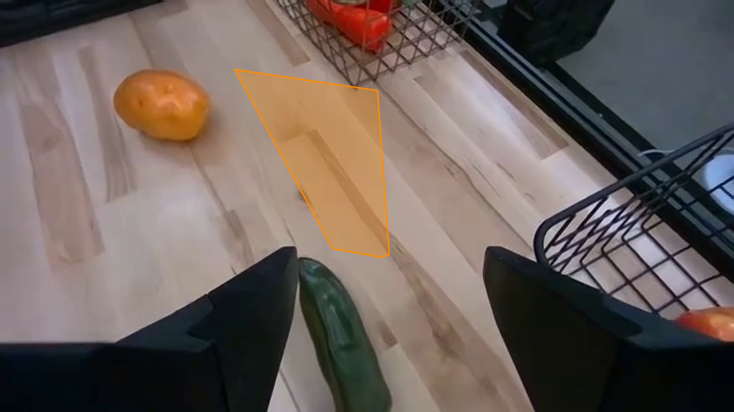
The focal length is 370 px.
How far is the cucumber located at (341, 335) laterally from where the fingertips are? Left by 2.7 cm
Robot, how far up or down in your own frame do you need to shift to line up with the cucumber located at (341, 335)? Down by 11.9 cm
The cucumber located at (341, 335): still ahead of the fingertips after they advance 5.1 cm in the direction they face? Yep
